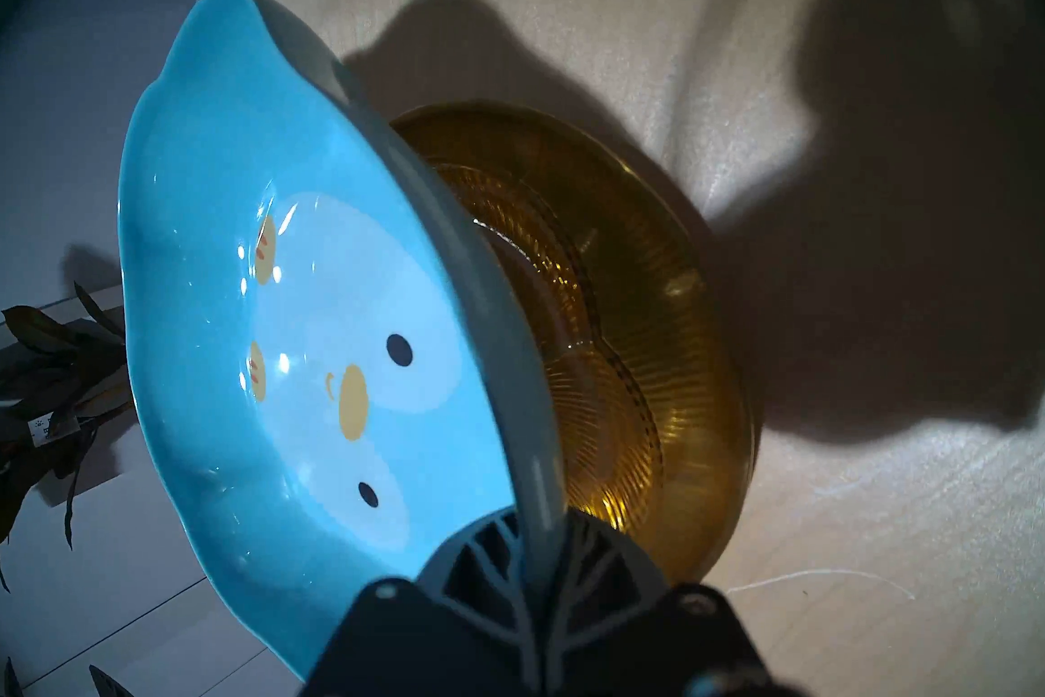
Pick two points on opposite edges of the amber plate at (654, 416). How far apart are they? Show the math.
Physical span ≈ 16.3 cm
Edges: (505, 105), (717, 558)
Apparent span = sqrt((717 - 505)^2 + (558 - 105)^2) = 500 px
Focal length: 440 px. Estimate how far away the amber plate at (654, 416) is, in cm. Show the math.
Depth = focal length * physical span / apparent span = 440 * 16.3 / 500 = 14.3 cm
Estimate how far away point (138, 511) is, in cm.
131.8
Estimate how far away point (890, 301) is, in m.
0.104
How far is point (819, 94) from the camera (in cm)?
9.5
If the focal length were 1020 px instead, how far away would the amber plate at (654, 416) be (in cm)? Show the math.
Depth = focal length * physical span / apparent span = 1020 * 16.3 / 500 = 33.3 cm
